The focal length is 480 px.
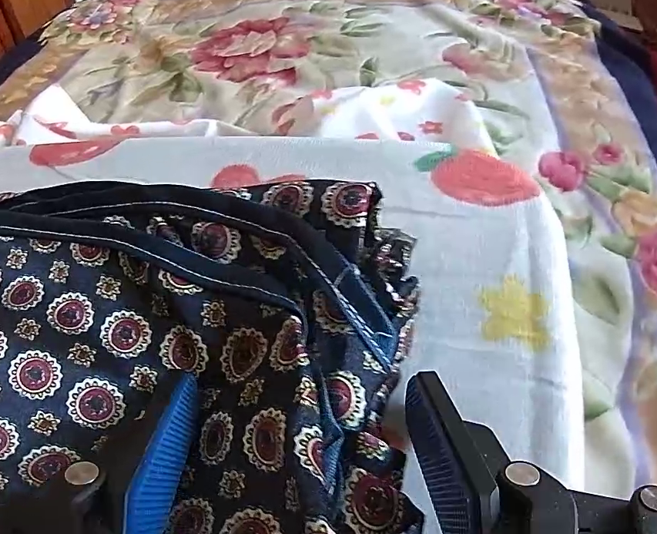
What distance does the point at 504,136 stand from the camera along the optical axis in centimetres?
70.1

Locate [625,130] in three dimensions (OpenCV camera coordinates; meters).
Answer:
(0.518, -0.234, 0.700)

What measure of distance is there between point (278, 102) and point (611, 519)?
811mm

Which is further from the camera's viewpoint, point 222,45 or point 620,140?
point 222,45

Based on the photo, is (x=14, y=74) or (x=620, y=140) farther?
(x=14, y=74)

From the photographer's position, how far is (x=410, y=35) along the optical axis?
912 mm

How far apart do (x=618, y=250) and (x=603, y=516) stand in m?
0.58

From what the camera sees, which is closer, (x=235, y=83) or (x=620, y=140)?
(x=620, y=140)

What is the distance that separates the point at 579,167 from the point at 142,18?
1087 millimetres

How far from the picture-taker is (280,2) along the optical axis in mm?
1073

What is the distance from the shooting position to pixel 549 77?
2.631ft

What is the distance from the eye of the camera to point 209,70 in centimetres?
89.6

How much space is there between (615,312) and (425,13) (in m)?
0.80

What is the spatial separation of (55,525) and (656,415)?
524 mm

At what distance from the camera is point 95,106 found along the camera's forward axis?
0.84 m

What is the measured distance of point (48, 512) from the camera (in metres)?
0.06

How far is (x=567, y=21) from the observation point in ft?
3.05

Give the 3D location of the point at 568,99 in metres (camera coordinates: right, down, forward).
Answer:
(0.435, -0.298, 0.756)

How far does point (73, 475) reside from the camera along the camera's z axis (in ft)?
0.23

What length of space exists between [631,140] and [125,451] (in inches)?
33.82

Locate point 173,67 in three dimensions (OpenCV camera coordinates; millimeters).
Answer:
(-322, -422, 921)
